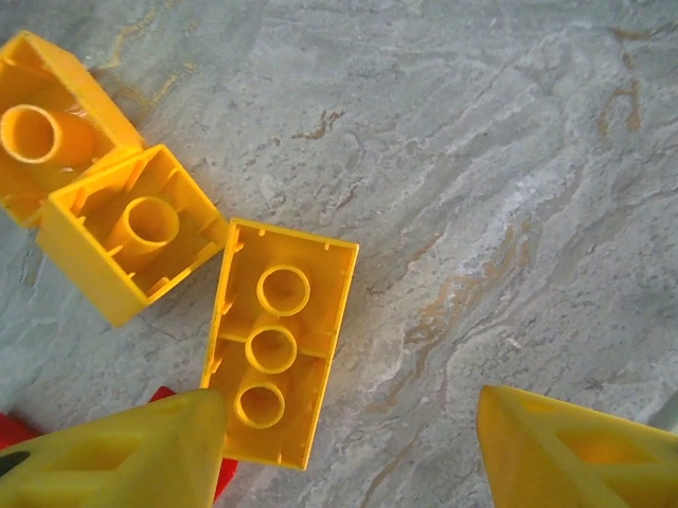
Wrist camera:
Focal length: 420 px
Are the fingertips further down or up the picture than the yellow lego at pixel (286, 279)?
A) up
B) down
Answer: B) down
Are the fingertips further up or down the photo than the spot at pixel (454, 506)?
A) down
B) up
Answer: B) up
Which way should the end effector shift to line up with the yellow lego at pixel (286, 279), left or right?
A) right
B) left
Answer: B) left
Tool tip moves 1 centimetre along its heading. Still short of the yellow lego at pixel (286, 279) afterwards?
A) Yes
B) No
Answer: A) Yes
